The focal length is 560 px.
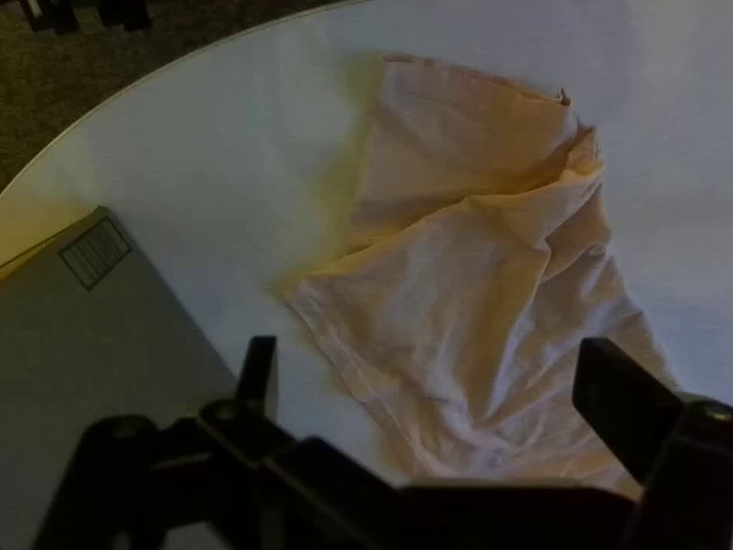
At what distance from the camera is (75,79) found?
109.4 cm

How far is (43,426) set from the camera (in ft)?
1.046

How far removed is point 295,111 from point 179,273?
19.0cm

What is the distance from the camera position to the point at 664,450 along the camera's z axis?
9.9 centimetres

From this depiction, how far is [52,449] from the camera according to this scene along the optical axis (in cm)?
31.9

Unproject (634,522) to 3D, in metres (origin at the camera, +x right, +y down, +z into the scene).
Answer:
(0.036, 0.034, 0.079)

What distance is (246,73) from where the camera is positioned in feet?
1.353

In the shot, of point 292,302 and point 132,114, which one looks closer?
point 132,114

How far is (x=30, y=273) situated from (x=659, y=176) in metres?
0.444

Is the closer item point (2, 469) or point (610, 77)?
point (2, 469)

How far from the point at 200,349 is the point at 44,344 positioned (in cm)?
17.8

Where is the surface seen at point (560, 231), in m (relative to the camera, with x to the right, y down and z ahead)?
(0.148, -0.033, 0.445)

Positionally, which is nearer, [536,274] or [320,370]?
[536,274]

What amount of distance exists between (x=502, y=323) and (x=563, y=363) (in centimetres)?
7.0

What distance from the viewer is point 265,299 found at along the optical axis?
51.3cm

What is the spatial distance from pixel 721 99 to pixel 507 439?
341 millimetres

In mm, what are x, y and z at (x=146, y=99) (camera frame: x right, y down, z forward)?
(-173, -138, 429)

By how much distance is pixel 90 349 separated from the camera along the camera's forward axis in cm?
37.9

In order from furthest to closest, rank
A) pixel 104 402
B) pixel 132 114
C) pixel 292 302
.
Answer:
pixel 292 302 > pixel 132 114 > pixel 104 402

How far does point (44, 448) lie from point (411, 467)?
1.269ft

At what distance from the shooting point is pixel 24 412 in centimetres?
31.1

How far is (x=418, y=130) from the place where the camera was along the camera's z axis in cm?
42.2

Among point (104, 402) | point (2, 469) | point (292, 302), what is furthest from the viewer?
point (292, 302)
